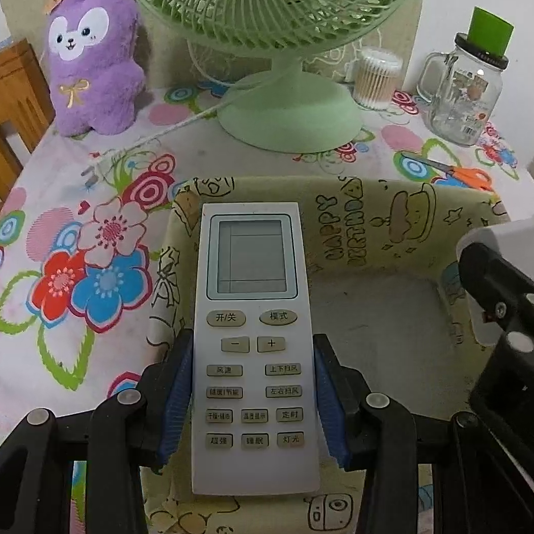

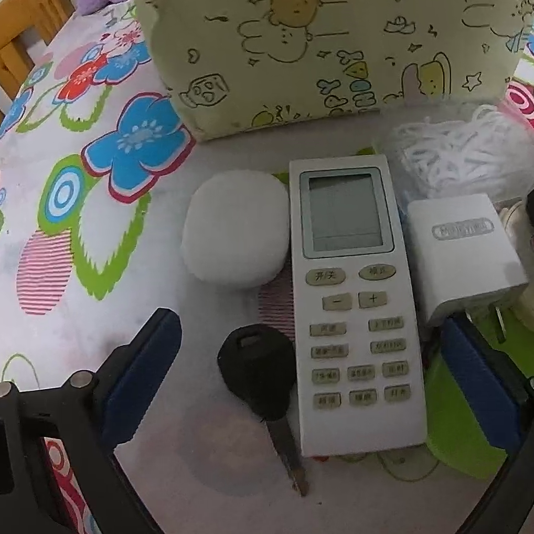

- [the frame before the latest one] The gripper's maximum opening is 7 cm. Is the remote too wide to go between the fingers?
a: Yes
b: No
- b
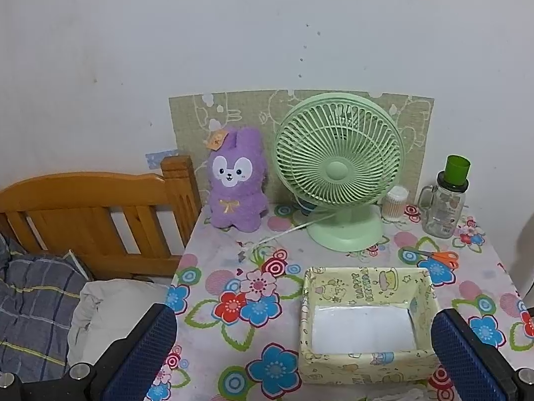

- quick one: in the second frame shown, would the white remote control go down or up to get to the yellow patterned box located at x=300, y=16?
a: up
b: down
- a
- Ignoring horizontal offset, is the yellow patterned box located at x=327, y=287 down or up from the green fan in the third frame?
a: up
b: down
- b
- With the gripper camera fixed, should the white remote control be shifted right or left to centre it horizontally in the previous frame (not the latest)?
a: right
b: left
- b
